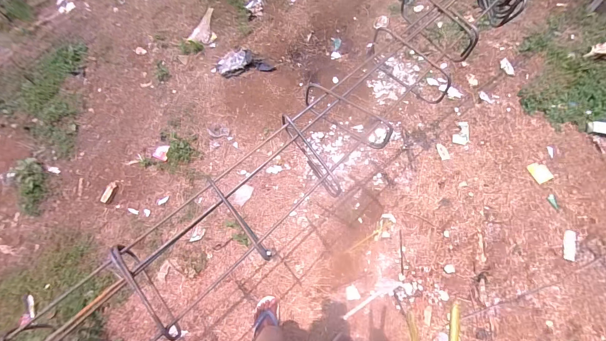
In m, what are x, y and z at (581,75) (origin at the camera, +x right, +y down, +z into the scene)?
(1.507, -0.514, 1.617)

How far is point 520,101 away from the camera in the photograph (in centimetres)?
151.3

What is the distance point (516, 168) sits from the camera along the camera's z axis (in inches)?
54.29

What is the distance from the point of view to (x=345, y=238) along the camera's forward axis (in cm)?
130.7

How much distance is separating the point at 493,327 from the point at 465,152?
2.419ft

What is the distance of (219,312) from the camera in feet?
4.10

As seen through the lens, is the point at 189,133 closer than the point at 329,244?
No

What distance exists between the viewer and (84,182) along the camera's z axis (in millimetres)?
1415

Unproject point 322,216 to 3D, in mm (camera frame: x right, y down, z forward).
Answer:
(87, 203, 1329)

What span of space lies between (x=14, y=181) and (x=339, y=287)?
1.55 metres

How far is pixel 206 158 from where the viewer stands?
1.45 metres

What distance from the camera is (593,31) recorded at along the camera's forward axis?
5.644ft

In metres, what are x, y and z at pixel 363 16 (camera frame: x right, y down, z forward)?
(0.337, -0.849, 1.654)

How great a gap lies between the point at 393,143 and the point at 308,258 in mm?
655

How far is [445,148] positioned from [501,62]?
67.3 centimetres

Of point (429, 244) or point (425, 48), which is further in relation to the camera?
point (425, 48)

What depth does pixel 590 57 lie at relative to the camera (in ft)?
5.41

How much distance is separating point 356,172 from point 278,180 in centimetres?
36.2

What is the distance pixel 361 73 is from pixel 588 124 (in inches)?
45.81

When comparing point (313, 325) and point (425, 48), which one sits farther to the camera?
point (425, 48)

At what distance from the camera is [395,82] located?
4.915ft
